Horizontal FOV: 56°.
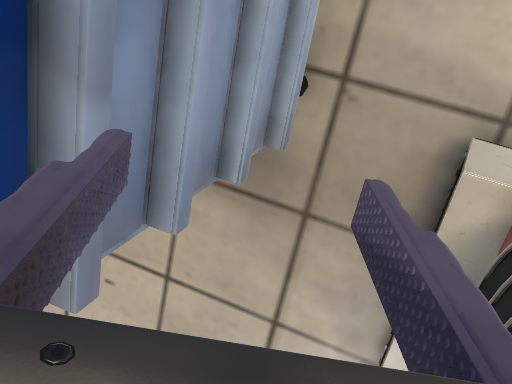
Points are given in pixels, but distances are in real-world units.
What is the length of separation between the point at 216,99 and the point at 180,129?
0.116 meters

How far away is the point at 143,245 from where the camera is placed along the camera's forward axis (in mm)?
1251

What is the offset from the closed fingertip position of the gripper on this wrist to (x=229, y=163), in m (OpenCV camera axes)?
(-0.025, -0.027, 0.322)

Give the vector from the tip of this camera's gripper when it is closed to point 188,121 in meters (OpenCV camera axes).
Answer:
(-0.047, -0.049, 0.160)

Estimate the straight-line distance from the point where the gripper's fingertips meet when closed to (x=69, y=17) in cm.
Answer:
11.9

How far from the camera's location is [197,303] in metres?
1.249

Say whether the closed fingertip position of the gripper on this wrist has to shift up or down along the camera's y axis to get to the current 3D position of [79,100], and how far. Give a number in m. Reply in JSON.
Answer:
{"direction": "up", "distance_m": 0.042}

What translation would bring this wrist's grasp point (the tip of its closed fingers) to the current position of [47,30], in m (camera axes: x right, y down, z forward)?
(-0.099, -0.075, 0.029)

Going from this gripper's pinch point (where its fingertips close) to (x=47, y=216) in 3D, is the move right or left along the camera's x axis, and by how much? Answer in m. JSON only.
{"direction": "left", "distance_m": 0.049}

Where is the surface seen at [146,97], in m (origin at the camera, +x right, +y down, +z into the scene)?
(-0.081, -0.070, 0.355)

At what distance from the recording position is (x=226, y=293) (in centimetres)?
120.6

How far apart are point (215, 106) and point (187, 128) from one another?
0.117 m

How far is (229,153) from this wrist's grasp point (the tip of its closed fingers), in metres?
0.322

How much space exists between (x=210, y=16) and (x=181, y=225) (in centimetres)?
17.1

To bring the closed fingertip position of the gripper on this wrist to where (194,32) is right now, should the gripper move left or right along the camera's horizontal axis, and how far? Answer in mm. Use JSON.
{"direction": "left", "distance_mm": 40}

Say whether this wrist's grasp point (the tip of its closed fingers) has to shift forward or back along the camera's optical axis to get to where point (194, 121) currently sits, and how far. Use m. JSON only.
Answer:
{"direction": "forward", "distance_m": 0.165}

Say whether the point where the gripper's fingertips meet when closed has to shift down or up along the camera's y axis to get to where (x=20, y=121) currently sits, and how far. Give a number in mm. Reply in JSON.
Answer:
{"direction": "up", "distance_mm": 32}

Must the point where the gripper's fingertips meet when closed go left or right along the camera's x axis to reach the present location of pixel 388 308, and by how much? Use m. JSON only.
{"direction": "right", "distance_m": 0.047}

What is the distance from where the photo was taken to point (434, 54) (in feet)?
2.869

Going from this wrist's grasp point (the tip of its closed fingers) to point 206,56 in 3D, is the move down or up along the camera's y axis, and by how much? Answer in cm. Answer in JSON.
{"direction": "up", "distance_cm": 9.7}
